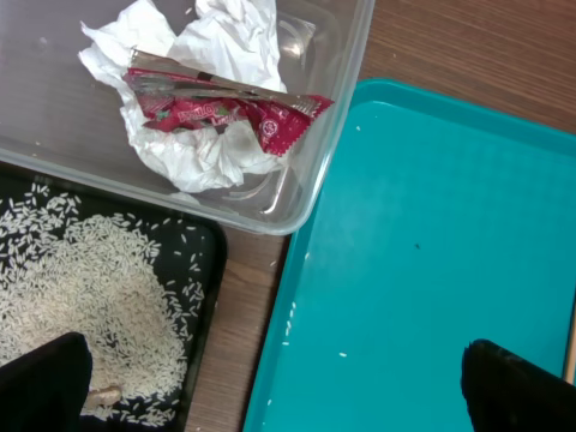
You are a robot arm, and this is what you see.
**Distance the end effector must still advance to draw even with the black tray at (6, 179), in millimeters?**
Roughly 206 mm

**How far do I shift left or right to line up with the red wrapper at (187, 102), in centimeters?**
5.9 cm left

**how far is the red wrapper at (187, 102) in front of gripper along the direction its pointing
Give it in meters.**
Roughly 0.193 m

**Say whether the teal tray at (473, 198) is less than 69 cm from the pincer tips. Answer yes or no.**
Yes

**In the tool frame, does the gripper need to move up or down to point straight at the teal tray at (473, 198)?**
Down

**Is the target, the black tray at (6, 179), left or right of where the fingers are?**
Left

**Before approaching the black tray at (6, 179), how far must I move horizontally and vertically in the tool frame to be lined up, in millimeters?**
207 mm left / 31 mm down

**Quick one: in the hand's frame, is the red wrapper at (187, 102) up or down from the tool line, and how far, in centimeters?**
2.7 cm up

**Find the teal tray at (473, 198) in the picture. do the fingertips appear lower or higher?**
Lower

